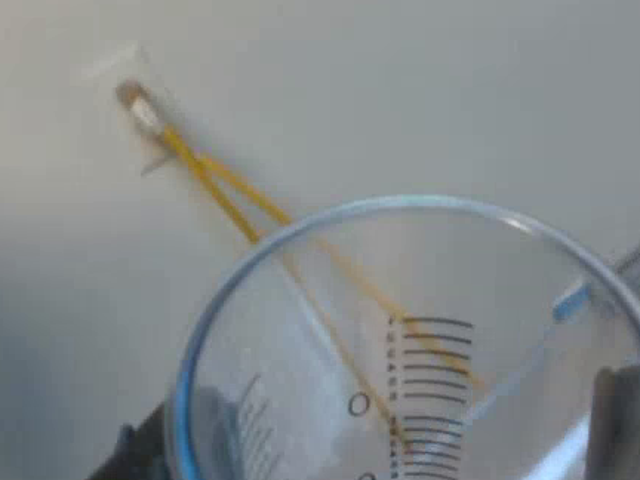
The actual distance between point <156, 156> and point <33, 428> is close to 341 millimetres.
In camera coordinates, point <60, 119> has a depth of 988 millimetres.
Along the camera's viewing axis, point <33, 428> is 1053 millimetres out.
